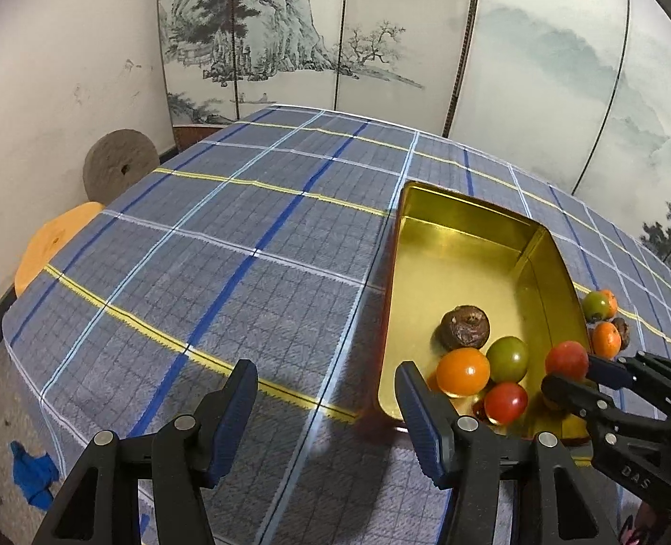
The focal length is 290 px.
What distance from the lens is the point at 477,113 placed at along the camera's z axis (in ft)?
2.36

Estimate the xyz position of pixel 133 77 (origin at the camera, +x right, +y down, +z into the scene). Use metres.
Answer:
(-1.029, -1.046, 0.989)

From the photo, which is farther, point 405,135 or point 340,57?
point 340,57

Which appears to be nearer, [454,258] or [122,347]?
[122,347]

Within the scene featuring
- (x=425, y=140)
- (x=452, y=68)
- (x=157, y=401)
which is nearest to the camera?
(x=157, y=401)

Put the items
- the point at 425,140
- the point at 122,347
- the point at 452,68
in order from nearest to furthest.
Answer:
the point at 122,347 → the point at 425,140 → the point at 452,68

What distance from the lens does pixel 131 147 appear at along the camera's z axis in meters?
1.12

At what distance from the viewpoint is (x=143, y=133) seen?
122.5cm

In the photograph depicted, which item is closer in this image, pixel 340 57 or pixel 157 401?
pixel 157 401

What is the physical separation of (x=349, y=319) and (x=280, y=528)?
155mm

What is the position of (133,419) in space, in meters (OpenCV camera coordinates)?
(-0.136, 0.098, 0.143)

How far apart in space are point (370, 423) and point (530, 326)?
0.18m

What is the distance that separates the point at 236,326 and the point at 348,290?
0.306 feet

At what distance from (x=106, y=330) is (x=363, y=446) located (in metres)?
0.22

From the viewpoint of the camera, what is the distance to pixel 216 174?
354 mm

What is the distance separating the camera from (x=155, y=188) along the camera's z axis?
1.077 feet

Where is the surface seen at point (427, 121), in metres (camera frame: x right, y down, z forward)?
(0.304, -0.498, 0.828)

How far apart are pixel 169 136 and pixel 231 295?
5.593ft

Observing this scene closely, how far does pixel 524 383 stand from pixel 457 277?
0.12m

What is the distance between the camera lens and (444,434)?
69 mm

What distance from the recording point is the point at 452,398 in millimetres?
177

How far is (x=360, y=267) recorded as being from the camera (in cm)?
25.8

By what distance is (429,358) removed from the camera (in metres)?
0.20
